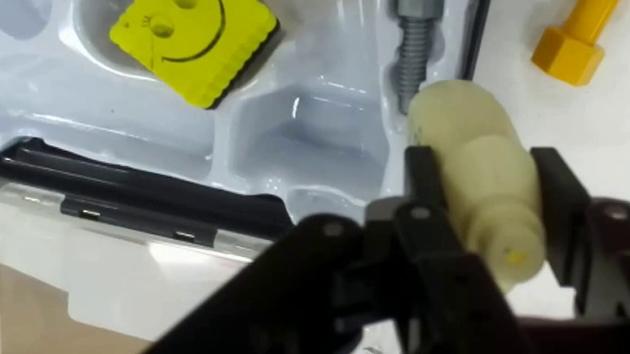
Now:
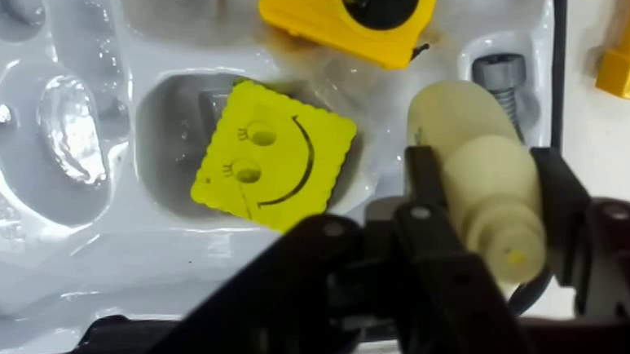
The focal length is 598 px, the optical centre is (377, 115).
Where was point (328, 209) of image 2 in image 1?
[232, 90]
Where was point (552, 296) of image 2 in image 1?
hidden
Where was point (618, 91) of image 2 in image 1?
[547, 68]
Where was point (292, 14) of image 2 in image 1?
out of view
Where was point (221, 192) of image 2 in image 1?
[134, 38]
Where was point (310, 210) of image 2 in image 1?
[206, 76]
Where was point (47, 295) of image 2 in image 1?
out of view
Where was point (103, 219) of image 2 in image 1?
[40, 39]
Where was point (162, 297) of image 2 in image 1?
[81, 135]
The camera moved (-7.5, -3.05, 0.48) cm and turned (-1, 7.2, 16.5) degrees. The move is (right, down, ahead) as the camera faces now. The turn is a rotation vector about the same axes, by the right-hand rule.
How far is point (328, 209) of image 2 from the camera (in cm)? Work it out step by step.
Match in image 1: (232, 90)
Lens distortion: small
With the camera's turn undone = (232, 90) rotated by (1, -7.2, -16.5) degrees = (148, 133)
Disparity in x = 148 - 328 = -180 px
Pixels from centre = 148 - 377 = -229 px
Depth = (focal length * move right - pixels from centre * move ahead) / disparity = (598 * (-7.5) - (-229) * 0.48) / (-180) = (-4485 - (-109.92)) / (-180) = -4375.08 / (-180) = 24.3 cm
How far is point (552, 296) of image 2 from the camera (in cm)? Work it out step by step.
Match in image 1: hidden, so can't triangulate
Estimated depth: about 32.9 cm
